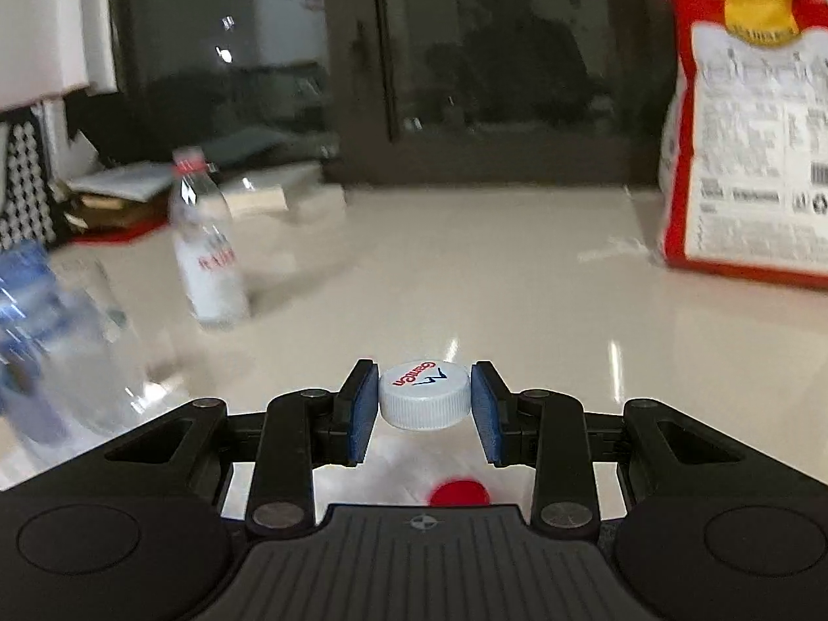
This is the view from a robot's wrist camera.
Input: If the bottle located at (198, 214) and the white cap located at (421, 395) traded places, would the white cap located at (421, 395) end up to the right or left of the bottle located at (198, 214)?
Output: left
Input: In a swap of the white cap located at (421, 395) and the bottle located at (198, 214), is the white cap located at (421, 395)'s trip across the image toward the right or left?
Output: left
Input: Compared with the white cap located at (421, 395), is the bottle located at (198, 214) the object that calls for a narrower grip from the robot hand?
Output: no
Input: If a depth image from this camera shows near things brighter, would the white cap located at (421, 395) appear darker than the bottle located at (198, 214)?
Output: no
